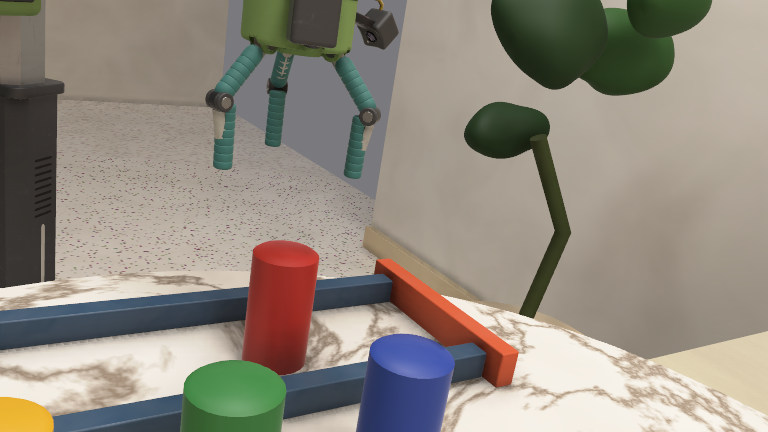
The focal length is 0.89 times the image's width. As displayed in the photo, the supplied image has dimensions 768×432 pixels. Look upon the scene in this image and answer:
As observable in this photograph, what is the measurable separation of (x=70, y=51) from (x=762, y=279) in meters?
4.801

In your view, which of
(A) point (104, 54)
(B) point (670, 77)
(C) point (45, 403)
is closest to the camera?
(C) point (45, 403)

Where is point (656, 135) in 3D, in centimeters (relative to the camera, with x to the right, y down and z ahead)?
(73.5, -21.7, 185.8)

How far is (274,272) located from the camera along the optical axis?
55.5 cm

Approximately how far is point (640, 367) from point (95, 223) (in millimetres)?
2621

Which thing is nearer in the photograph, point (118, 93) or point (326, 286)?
point (326, 286)

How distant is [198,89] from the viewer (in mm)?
5569

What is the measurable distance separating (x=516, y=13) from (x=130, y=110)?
4430mm

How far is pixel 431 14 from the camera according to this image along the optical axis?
2.669 metres

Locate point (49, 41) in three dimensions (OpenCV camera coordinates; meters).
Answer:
(-2.376, -1.239, 4.891)

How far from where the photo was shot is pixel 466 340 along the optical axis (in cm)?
65.1

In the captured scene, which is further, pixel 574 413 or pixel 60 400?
pixel 574 413

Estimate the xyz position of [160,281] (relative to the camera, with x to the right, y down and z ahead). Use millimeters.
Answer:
(-234, 68, 720)

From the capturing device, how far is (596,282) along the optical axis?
6.710ft

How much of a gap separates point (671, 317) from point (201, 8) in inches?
179.57

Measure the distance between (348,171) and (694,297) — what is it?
1.522m

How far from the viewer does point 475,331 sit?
0.644m

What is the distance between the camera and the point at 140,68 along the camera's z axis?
5.278 meters

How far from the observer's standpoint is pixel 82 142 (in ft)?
13.236

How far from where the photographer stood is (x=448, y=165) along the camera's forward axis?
261.4 centimetres

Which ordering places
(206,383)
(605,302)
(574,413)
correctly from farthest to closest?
1. (605,302)
2. (574,413)
3. (206,383)

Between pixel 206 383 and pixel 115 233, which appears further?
pixel 115 233

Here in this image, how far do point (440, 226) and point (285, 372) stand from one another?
2107 millimetres
